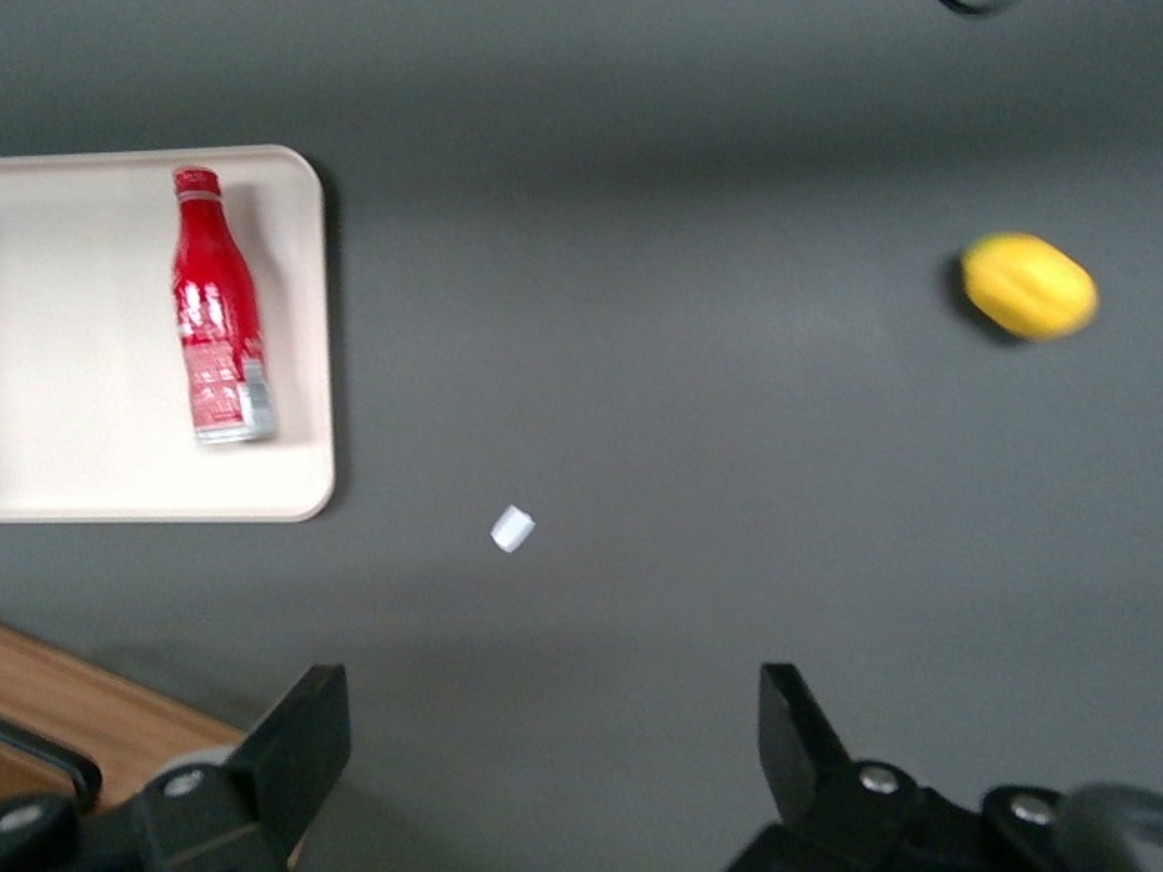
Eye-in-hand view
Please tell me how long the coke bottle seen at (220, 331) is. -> About 0.191 m
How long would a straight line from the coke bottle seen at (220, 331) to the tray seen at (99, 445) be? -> About 0.152 m
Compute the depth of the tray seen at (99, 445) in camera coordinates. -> About 0.531 m
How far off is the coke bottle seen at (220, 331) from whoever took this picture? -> About 0.483 m
